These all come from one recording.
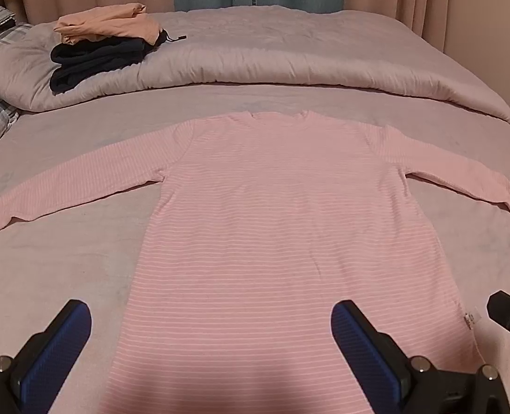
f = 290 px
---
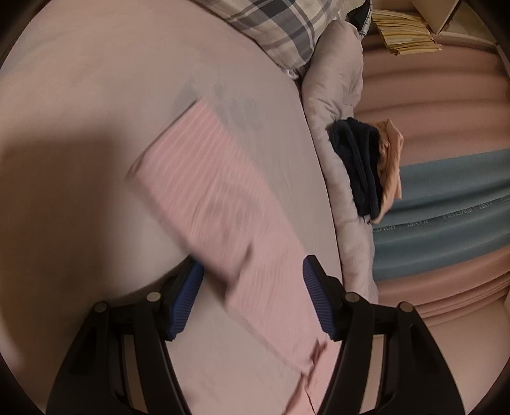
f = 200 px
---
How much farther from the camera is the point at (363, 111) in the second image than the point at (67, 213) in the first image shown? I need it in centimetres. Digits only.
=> 52.7
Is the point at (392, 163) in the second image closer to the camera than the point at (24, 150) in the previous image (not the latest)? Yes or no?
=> yes
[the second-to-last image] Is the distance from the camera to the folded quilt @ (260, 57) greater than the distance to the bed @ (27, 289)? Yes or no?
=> yes
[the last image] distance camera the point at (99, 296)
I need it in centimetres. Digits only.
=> 6.4
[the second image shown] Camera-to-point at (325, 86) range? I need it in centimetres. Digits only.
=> 35.9
